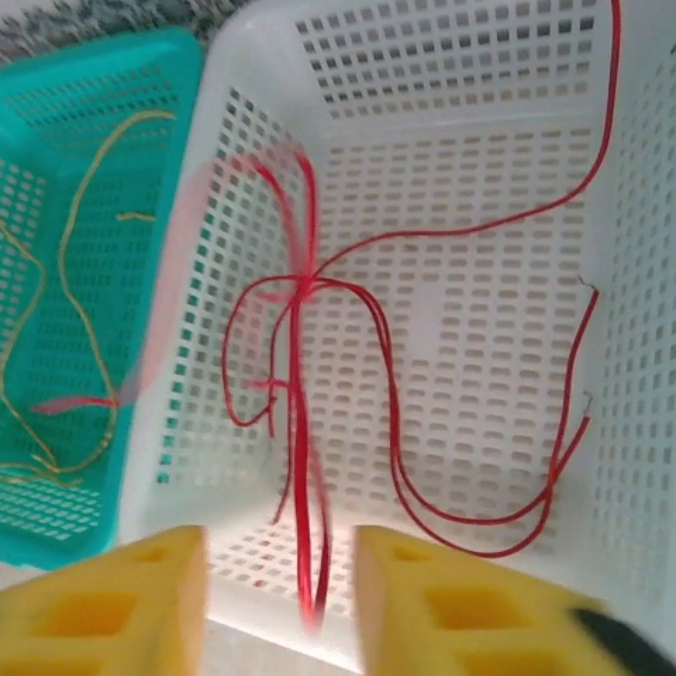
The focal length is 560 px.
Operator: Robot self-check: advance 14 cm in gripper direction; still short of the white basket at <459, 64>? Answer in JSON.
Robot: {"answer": true}
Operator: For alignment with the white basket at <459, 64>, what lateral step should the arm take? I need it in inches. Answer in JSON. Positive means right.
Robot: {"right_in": 4.4}
